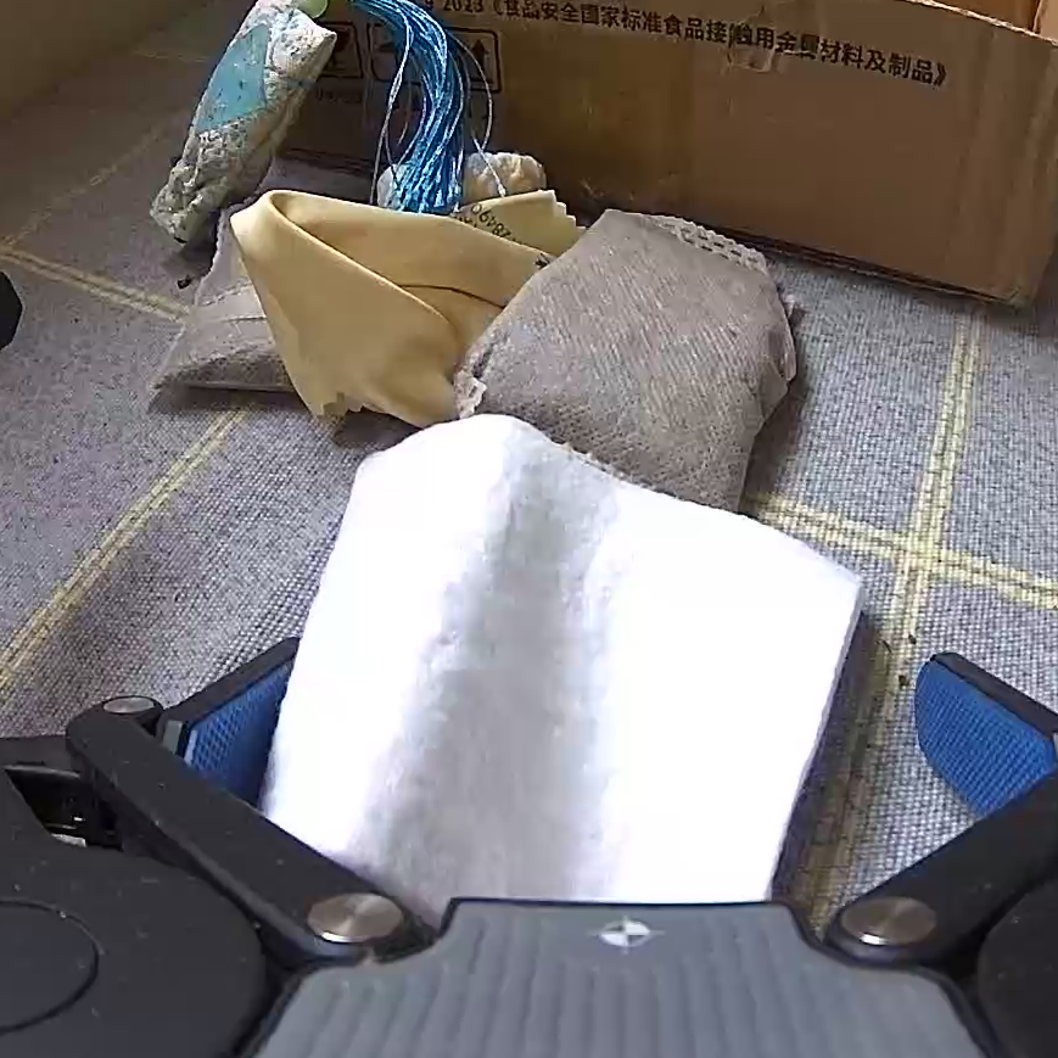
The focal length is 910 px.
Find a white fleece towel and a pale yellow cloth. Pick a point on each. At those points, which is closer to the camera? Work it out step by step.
White fleece towel: pixel (564, 684), depth ≈ 12.3 cm
Pale yellow cloth: pixel (374, 300), depth ≈ 17.6 cm
Compare the depths: 12.3 < 17.6
Answer: white fleece towel
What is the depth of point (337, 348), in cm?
17.8
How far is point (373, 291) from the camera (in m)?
0.176
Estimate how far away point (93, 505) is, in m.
0.177
